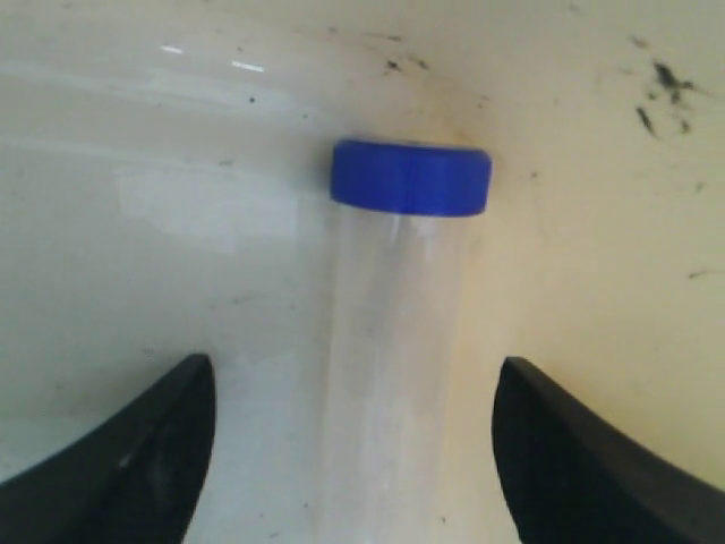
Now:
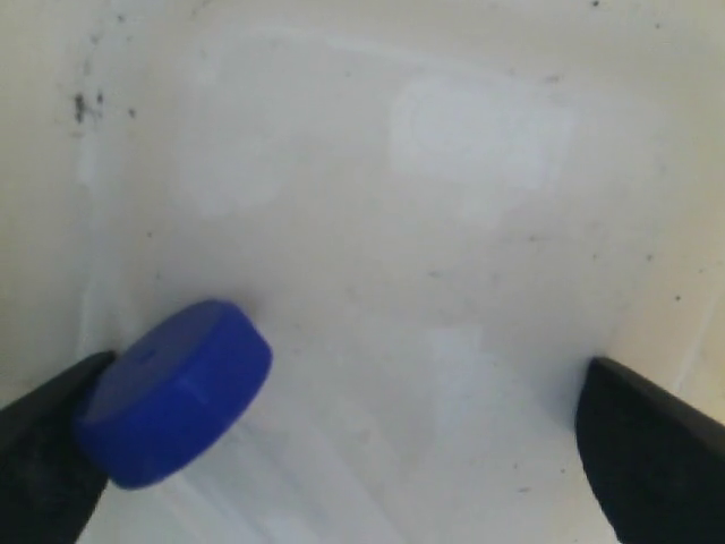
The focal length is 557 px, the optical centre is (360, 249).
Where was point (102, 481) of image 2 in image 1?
on the gripper
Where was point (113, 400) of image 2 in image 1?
on the gripper
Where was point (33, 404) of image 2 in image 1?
on the gripper
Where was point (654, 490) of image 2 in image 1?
on the gripper
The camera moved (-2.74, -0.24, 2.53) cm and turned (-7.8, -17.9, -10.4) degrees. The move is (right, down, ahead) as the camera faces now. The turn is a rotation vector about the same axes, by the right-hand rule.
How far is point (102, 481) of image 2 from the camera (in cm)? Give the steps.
Match in image 1: it moves with the camera, so can't triangulate
Estimated depth ≈ 10.8 cm
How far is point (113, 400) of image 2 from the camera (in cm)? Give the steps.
Match in image 1: it moves with the camera, so can't triangulate
Estimated depth ≈ 8.9 cm
